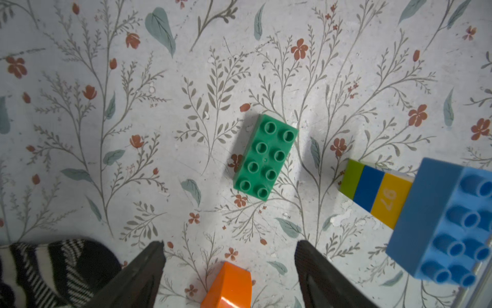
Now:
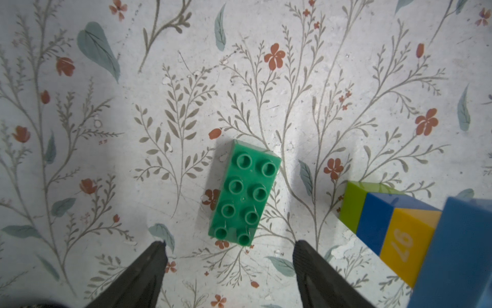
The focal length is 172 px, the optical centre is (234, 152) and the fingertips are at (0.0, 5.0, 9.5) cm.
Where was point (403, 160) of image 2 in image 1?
[396, 146]
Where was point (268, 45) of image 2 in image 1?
[295, 39]
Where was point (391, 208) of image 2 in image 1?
[383, 173]
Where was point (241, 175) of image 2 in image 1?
[265, 140]
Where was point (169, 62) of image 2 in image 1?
[215, 45]
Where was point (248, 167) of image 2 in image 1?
[272, 132]
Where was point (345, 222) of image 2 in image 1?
[344, 192]
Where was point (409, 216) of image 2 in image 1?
[395, 177]
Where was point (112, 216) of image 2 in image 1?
[152, 169]
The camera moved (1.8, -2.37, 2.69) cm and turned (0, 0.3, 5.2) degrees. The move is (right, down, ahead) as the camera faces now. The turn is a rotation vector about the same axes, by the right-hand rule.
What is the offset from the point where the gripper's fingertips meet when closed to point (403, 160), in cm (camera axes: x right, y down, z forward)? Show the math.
Same point in image 1: (396, 146)
Lens distortion: small
Corrected for the turn = (396, 146) rotated by (0, -0.3, -5.2) degrees = (393, 131)
Shift in y = 131 − 160 = -29 px
Pixels from centre = 131 − 152 = -21 px
Depth = (focal length × move down − pixels from centre × move ahead) / shift = (172 × (-2.37) − (-21) × 2.69) / (-29) = (-407.64 − (-56.49)) / (-29) = -351.15 / (-29) = 12.1 cm
Right of the camera = (x − centre x) × depth / focal length = (403 − 234) × 12.1 / 172 = 11.9 cm
Down from the camera = (y − centre y) × depth / focal length = (160 − 152) × 12.1 / 172 = 0.6 cm
Offset = (right, down, depth) − fingertips = (11.9, 0.6, 12.1) − (0.0, 5.0, 9.5) = (11.9, -4.4, 2.6) cm
Would the fingertips close on that exact spot? no
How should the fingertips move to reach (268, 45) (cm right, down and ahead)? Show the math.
Same point in image 1: (295, 39)
Lens distortion: small
Corrected for the turn = (295, 39) rotated by (0, -0.3, -5.2) degrees = (284, 34)
Shift in x = 284 − 268 = 16 px
Pixels from centre = 284 − 234 = 50 px
Depth = (focal length × move right − pixels from centre × move ahead) / shift = (172 × 1.8 − 50 × 2.69) / 16 = (309.6 − 134.5) / 16 = 175.1 / 16 = 10.9 cm
Right of the camera ≈ 2.2 cm
Down from the camera ≈ -6.3 cm
Offset = (right, down, depth) − fingertips = (2.2, -6.3, 10.9) − (0.0, 5.0, 9.5) = (2.2, -11.3, 1.4) cm
Would the fingertips close on that exact spot? no
